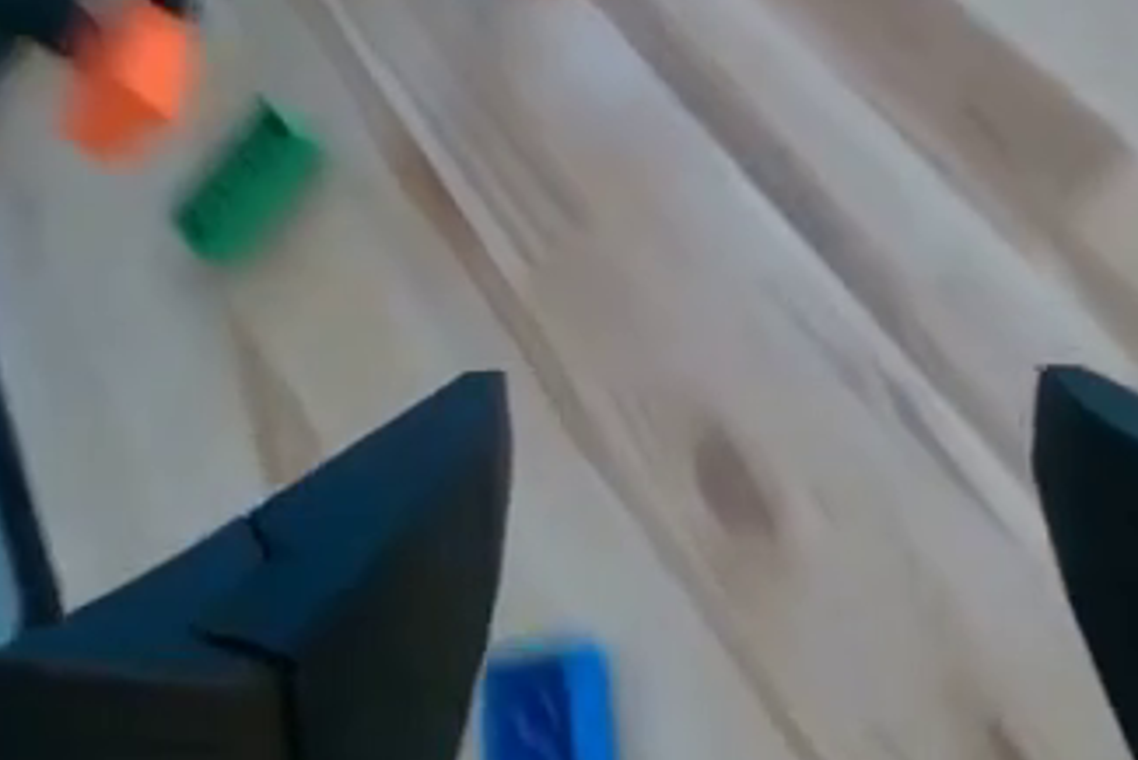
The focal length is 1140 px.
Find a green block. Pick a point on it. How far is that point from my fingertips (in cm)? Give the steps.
Where the fingertips would meet: at (785, 415), depth ≈ 10.9 cm
Green block: at (239, 204), depth ≈ 44.9 cm
Forward = object depth − fingertip depth = 44.9 − 10.9 = 34.0 cm
Right of the fingertips ≈ -18.2 cm
Down from the fingertips ≈ -2.5 cm
Straight-line distance = √(forward² + right² + down²) = √(34.0² + (-18.2)² + (-2.5)²) = 38.6 cm
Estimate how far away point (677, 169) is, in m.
0.39
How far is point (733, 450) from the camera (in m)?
0.34
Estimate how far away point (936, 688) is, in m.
0.30
